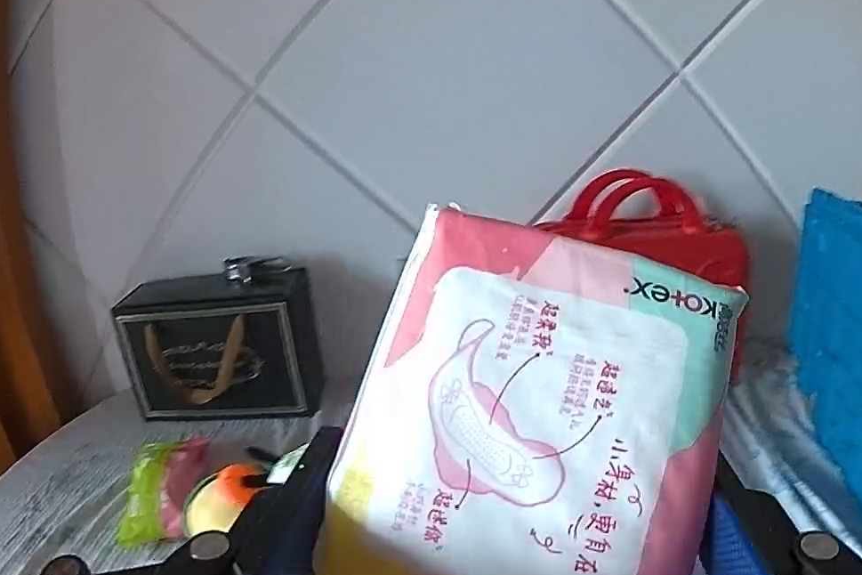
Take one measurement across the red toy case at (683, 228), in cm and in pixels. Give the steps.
Real size ≈ 22.4 cm
Edges: (577, 195), (747, 248)
Size in the image = √((747 − 577)² + (248 − 195)²) = 178 px
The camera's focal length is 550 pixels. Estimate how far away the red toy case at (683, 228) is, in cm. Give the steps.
Depth = focal length × real size ÷ size in the image = 550 × 22.4 ÷ 178 = 69.2 cm
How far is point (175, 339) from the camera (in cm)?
61.7
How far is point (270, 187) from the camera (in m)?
0.686
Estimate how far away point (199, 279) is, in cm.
69.2
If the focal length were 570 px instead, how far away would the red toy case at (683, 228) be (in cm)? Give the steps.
Depth = focal length × real size ÷ size in the image = 570 × 22.4 ÷ 178 = 71.7 cm
